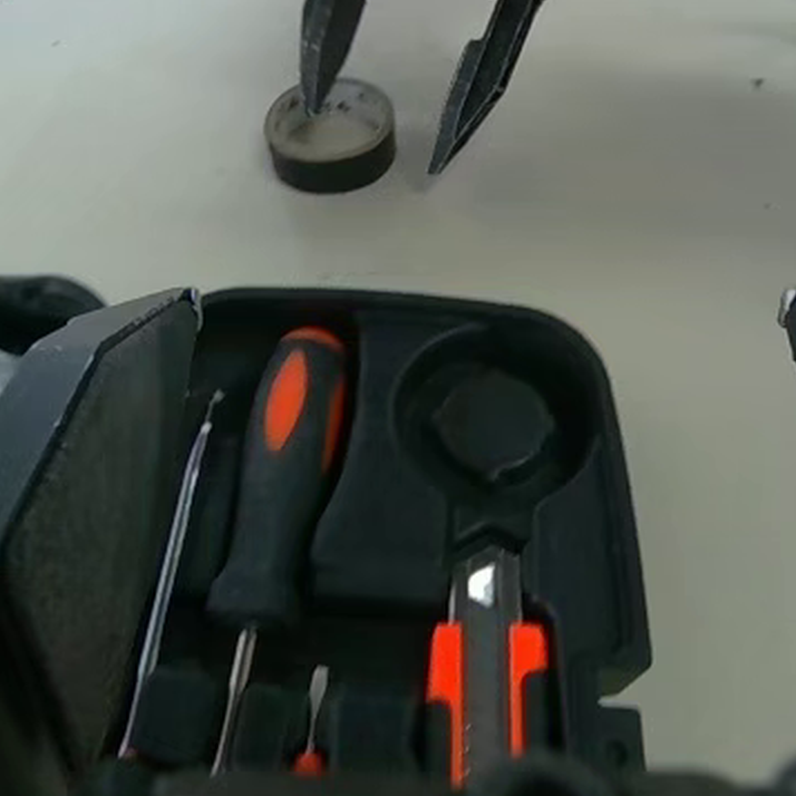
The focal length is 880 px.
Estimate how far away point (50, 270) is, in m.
0.276
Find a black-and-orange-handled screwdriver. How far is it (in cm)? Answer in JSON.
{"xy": [484, 652], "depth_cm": 19.7}
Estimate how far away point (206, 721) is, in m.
0.188
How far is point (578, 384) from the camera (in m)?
0.237
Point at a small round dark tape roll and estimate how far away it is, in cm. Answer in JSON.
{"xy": [337, 150], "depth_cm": 30.0}
